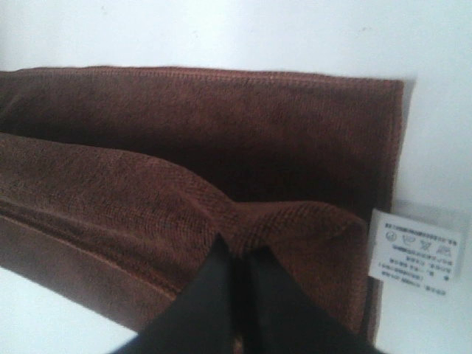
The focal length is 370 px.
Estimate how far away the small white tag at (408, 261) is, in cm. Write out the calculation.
True span: about 2.7 cm
Endpoints: (402, 284), (419, 223)
Span in pixels = sqrt((419 - 402)^2 + (284 - 223)^2) = 63 px
Distance from the camera = focal length * true span / span in pixels = 370 * 2.7 / 63 = 15.9 cm
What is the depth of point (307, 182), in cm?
17.4
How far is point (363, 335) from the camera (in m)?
0.16
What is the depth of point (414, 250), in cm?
15.4
